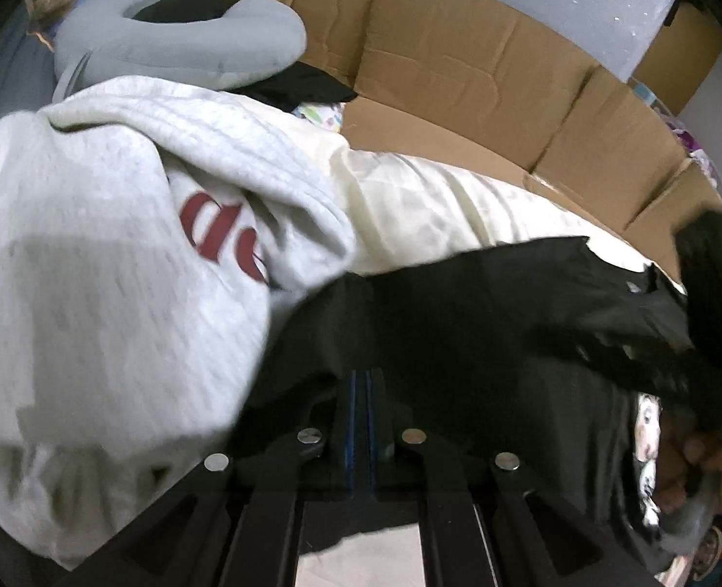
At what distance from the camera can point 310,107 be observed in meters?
0.272

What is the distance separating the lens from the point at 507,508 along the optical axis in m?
0.047

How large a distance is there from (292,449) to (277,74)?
1.129 feet

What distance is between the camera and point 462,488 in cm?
5.5

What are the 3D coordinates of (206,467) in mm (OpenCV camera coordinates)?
(-40, 45, 60)

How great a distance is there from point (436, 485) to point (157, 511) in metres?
0.066

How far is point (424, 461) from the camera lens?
67 mm

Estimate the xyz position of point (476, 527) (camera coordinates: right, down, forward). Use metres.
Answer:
(0.023, 0.047, 0.043)

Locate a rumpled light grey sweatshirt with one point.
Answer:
(91, 290)

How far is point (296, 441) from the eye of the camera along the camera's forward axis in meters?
0.075

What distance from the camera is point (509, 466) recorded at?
60 mm

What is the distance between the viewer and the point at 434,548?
4.0 centimetres

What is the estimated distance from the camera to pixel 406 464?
2.78 inches

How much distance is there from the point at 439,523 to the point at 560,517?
30 millimetres

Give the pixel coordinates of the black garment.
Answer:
(456, 315)

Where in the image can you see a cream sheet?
(431, 217)

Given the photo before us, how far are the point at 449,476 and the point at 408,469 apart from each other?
0.013m
